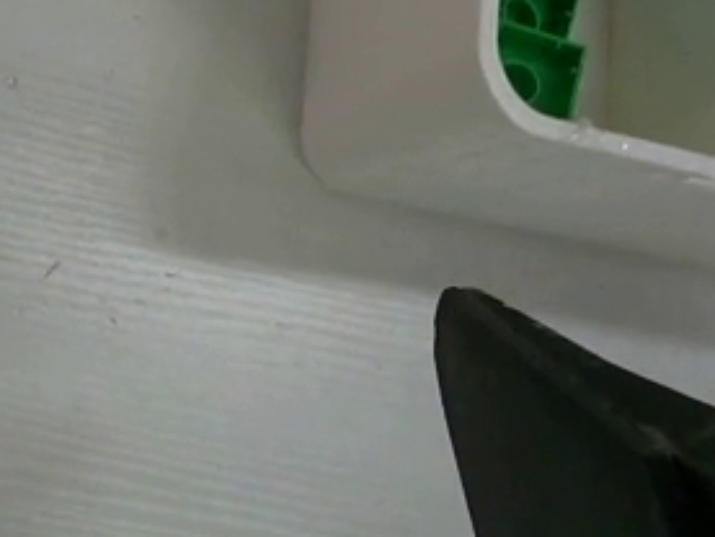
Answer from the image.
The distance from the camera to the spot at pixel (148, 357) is 9.3 in.
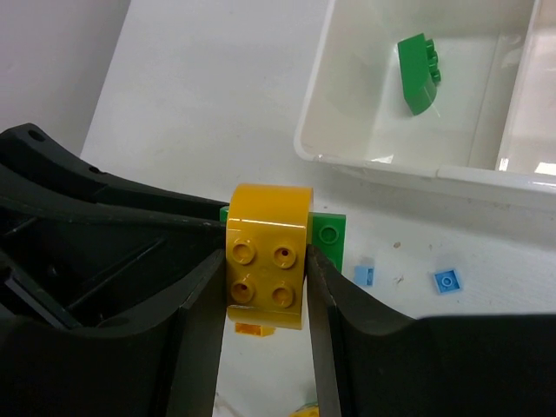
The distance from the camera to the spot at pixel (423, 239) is 10.1 in.
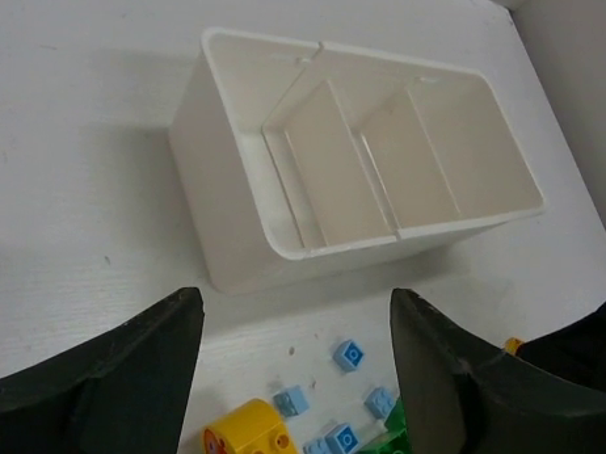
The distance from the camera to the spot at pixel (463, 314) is 17.9 in.
